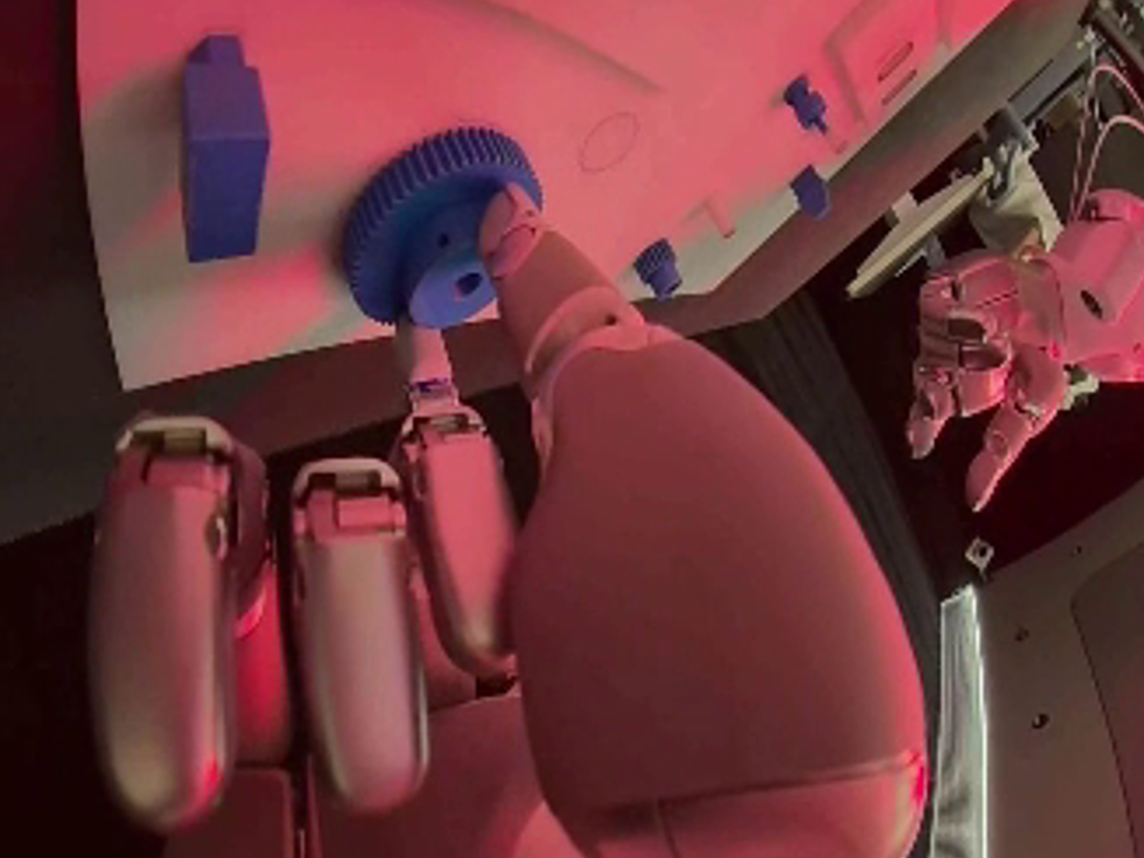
Which way the blue block @ (225, 148) moves to reach the gear @ (439, 222), left or right in the image: right.
toward the blue block @ (225, 148), the camera-relative depth direction for the gear @ (439, 222): closer
